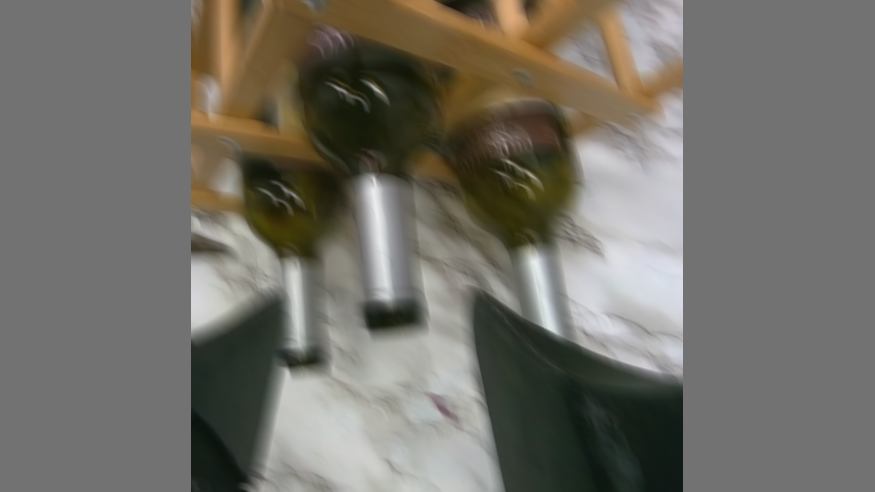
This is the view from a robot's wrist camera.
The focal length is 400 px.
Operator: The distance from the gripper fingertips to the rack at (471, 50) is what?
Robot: 10.9 centimeters
